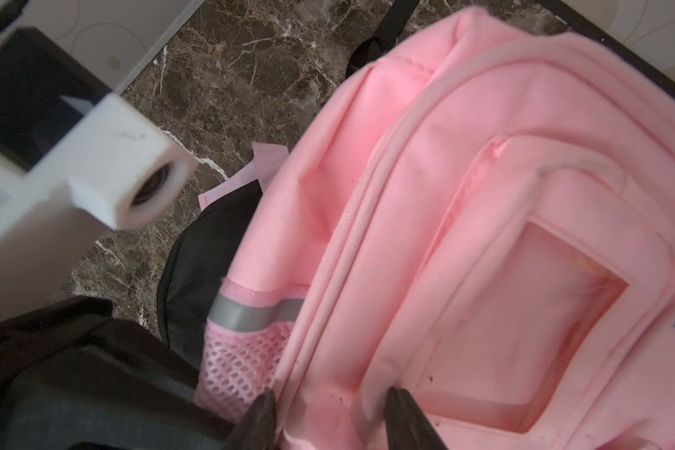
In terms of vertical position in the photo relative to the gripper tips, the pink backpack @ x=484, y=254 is further up.
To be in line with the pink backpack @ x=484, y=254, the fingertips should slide 44 mm right.
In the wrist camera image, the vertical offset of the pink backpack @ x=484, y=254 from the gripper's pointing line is 49 mm up.
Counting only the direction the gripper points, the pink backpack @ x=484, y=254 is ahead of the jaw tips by 11 mm.
